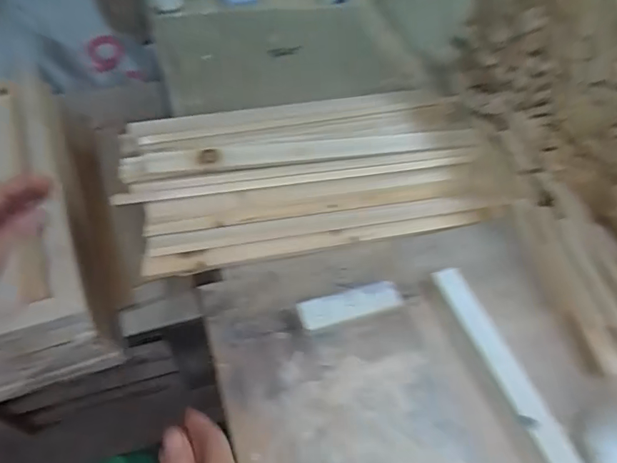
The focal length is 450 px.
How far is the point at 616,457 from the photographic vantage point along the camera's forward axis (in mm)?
381

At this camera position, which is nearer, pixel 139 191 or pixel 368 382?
pixel 368 382

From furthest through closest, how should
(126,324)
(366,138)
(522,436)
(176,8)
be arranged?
(176,8)
(126,324)
(366,138)
(522,436)

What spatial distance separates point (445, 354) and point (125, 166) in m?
0.421

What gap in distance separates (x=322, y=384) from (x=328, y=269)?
12.7cm

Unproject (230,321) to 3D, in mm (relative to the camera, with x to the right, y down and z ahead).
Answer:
(-78, 91, 449)

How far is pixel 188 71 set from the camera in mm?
734

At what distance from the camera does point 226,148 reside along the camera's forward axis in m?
0.559

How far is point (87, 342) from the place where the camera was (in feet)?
1.828

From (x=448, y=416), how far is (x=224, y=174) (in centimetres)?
35.2

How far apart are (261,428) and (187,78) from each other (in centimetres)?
57.6

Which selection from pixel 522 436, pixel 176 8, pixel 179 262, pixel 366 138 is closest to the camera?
pixel 522 436

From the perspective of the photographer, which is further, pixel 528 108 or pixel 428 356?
pixel 528 108

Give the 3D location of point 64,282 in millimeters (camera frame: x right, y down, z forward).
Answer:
(-276, 58, 507)

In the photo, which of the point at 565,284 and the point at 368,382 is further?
the point at 565,284

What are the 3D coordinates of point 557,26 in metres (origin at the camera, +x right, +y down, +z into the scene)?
(0.316, -0.260, 0.568)

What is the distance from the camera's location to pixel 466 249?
1.711 ft

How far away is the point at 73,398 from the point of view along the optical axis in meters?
0.934

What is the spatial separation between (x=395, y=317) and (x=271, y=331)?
131 mm

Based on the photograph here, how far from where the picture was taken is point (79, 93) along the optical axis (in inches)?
41.43

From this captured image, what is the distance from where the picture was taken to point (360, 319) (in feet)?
1.512

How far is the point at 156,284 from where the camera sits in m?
0.715

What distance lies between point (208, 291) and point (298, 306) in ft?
0.322
